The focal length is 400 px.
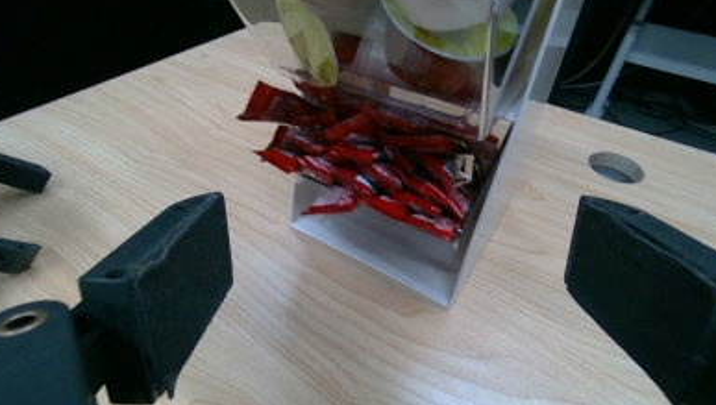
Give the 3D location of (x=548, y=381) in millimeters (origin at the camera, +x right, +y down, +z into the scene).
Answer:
(111, 104, 231)

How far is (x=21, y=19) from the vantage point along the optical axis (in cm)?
87.6

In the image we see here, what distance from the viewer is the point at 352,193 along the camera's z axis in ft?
0.694

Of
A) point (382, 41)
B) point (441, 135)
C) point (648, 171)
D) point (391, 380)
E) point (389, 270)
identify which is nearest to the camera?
point (382, 41)

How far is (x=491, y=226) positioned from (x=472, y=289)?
0.167 feet

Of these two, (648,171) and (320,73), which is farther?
(648,171)

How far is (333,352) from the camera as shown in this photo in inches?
9.56

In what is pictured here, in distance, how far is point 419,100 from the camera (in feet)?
0.597

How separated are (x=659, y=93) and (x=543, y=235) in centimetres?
205.0

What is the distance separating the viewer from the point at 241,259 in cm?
29.5

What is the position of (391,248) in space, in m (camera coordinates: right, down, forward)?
(0.025, 0.035, 0.301)

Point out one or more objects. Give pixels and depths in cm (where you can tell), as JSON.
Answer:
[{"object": "red sachets", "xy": [380, 163], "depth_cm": 21.6}, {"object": "box", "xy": [513, 89]}]

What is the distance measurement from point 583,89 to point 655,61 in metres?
0.335

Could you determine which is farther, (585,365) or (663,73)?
(663,73)

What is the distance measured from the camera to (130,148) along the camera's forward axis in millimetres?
393

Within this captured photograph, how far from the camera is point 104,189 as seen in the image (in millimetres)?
349

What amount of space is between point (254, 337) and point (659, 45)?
71.46 inches

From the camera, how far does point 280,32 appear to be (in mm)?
186
